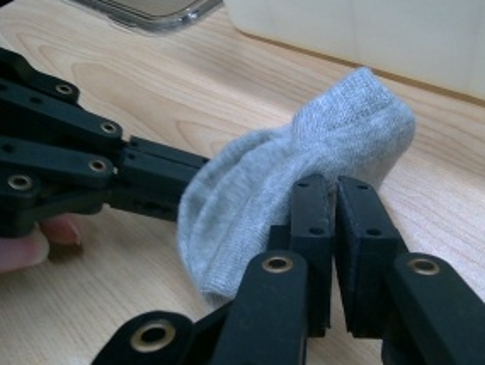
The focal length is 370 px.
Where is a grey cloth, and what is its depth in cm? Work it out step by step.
Position in the image: (346, 139)
Edges: (183, 257), (393, 95)
Span in the image = sqrt((393 - 183)^2 + (257 - 95)^2) = 265 px
Real span ≈ 7.4 cm
Distance = focal length * real span / span in the image = 370 * 7.4 / 265 = 10.3 cm
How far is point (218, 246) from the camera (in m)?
0.10
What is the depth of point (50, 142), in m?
0.13
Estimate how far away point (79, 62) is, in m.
0.26
